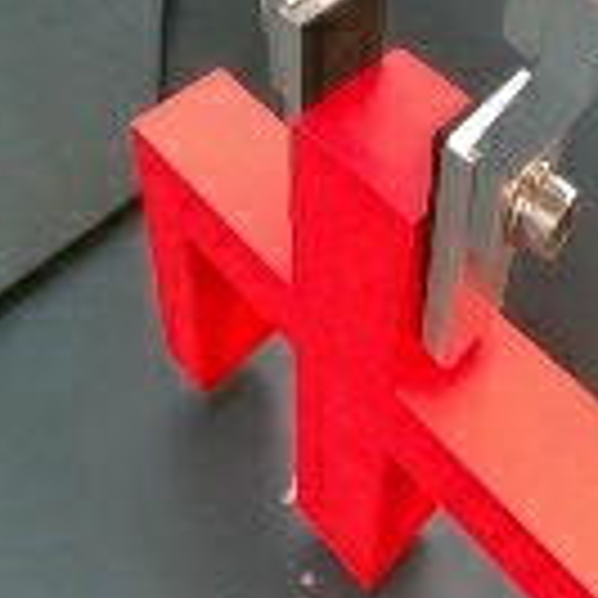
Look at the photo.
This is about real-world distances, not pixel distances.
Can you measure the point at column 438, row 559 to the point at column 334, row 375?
They're about 2.8in apart.
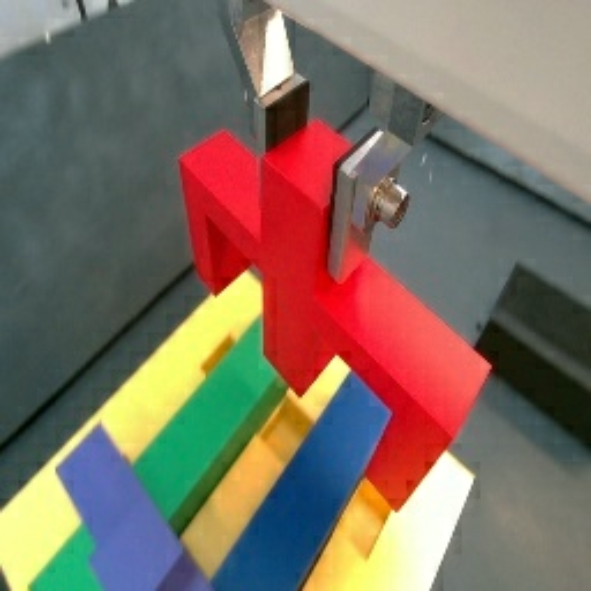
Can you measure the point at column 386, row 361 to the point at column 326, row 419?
They're about 4.5in apart.
